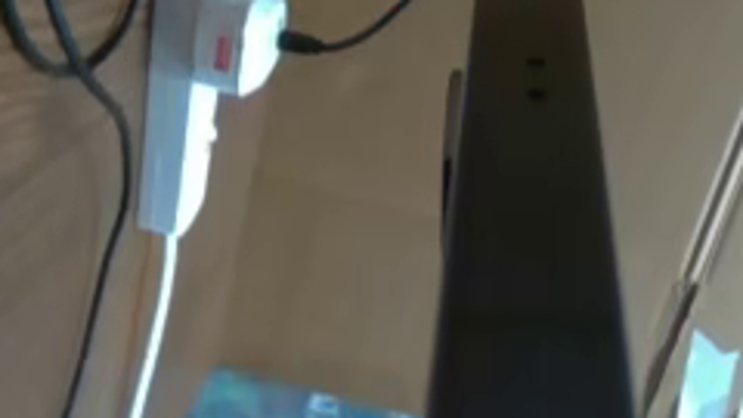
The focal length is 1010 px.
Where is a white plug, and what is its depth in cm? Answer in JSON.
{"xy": [218, 7], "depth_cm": 49.1}
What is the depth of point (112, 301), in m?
0.557
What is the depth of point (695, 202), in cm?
97.6
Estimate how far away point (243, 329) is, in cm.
103.7
